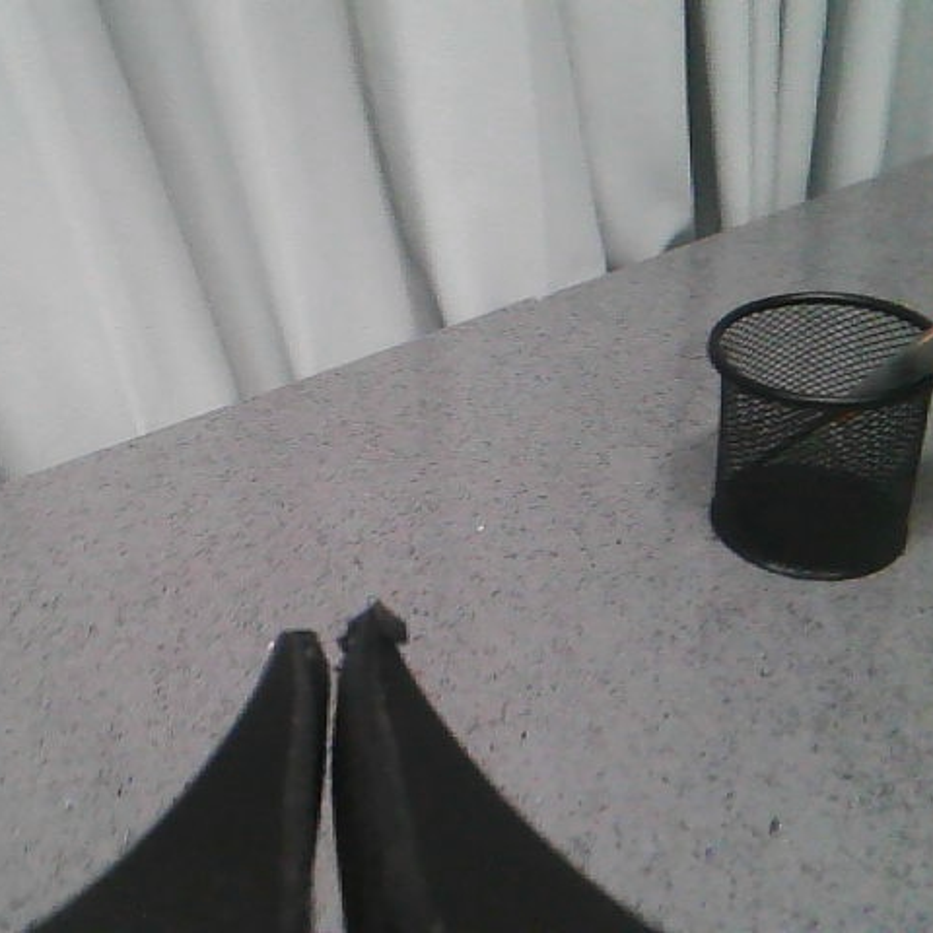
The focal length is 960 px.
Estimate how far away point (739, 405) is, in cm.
39.7
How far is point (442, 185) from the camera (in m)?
0.601
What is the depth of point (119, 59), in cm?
50.8
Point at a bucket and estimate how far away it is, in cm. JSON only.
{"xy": [821, 430], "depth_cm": 37.5}
